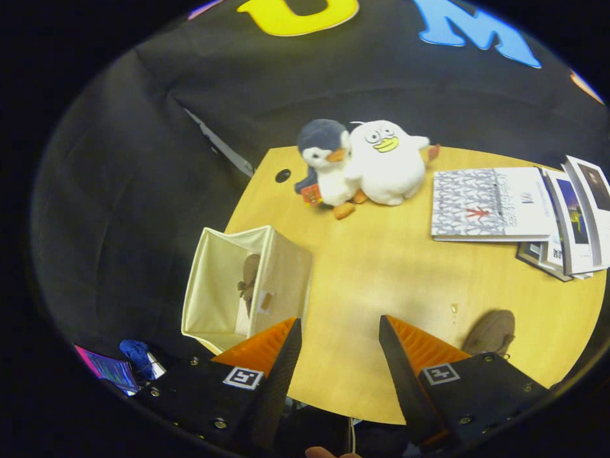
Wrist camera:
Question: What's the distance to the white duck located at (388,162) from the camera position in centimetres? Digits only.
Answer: 34.7

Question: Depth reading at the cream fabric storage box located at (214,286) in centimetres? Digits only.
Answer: 43.4

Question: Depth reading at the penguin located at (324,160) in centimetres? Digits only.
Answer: 36.3

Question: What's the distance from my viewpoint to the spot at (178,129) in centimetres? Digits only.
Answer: 69.2

